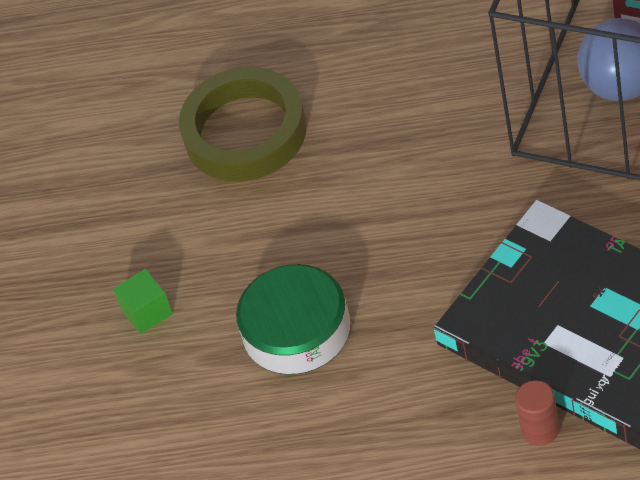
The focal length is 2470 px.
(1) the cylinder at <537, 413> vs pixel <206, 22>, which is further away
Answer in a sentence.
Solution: Between the cylinder at <537, 413> and pixel <206, 22>, the more distant from the lens is pixel <206, 22>.
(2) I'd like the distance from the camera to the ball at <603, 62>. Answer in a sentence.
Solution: From where the picture was taken, the ball at <603, 62> is about 196 cm away.
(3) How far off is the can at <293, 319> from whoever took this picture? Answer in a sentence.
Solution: The can at <293, 319> appears at a camera distance of 189 cm.
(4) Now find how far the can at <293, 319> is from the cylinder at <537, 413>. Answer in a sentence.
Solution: The actual distance between the cylinder at <537, 413> and the can at <293, 319> is close to 21 cm.
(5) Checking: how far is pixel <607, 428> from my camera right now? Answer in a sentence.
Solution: The estimated depth of pixel <607, 428> from the camera is 182 cm.
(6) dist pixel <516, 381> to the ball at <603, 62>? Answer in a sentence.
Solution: A straight line from pixel <516, 381> to the ball at <603, 62> would be 28 cm long.
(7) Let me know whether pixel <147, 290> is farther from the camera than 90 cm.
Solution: Yes.
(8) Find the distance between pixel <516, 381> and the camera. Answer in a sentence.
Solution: Relative to the camera, pixel <516, 381> sits at a depth of 186 cm.
